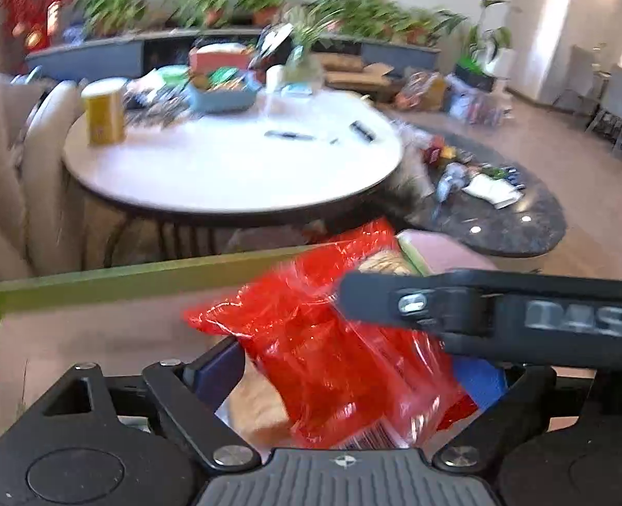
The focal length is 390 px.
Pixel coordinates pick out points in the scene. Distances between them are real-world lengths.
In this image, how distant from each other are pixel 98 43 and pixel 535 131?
3305 millimetres

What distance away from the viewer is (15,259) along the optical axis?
0.442 meters

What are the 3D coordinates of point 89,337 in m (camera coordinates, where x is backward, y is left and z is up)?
(-0.202, 0.133, -0.050)

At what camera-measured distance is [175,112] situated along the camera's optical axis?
792 millimetres

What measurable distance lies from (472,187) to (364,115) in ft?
1.057

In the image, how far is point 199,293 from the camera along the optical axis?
0.212 m

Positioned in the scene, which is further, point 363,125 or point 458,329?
point 363,125

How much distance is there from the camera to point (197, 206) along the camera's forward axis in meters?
0.537

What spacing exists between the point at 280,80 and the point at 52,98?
605 millimetres

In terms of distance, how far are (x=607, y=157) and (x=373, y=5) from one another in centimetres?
270.0

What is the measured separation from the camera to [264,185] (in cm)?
60.2

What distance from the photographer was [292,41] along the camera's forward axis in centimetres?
101.4

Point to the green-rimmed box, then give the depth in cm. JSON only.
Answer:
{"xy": [102, 276], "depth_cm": 18.9}

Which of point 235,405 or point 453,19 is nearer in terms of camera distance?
point 235,405

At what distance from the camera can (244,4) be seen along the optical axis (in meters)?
1.848

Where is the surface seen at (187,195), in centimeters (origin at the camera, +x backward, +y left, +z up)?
(-56.0, 18.6, 8.6)

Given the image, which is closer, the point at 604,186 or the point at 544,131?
the point at 604,186

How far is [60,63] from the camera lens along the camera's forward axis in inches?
59.53
